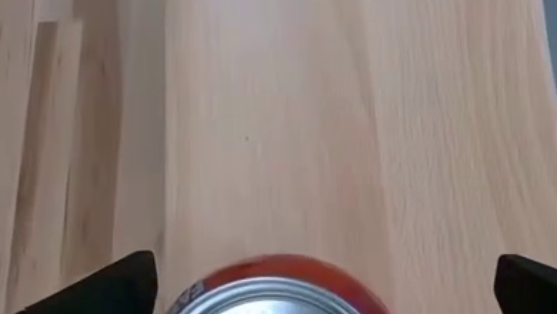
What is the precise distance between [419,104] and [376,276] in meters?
0.087

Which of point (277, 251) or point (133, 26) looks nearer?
point (277, 251)

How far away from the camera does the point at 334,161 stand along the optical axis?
226 millimetres

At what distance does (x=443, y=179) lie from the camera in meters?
0.218

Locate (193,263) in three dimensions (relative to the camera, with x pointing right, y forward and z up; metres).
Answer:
(-0.040, 0.220, -0.051)

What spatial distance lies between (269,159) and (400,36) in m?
0.093

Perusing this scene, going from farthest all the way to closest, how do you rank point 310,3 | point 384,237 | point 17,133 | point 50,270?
point 17,133 > point 50,270 > point 310,3 > point 384,237

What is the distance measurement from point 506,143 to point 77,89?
1.172 ft

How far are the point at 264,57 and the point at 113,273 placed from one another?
175mm

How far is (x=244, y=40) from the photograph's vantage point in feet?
0.822

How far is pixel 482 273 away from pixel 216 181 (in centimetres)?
13.2

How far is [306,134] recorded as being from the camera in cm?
23.2

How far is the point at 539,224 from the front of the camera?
8.12 inches

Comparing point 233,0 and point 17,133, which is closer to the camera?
point 233,0

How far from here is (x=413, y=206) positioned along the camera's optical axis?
21.6 cm

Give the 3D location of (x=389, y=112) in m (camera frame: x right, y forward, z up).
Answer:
(0.055, 0.230, 0.022)

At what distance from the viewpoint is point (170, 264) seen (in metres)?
0.221

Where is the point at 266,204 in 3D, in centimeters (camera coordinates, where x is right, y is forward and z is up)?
(-0.6, 22.4, -2.3)

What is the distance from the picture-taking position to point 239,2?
0.844 feet

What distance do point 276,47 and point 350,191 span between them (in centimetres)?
8.6

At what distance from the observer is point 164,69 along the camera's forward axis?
252mm

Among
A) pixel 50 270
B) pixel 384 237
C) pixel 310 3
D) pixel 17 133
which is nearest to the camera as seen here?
pixel 384 237

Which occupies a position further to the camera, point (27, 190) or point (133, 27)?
point (133, 27)
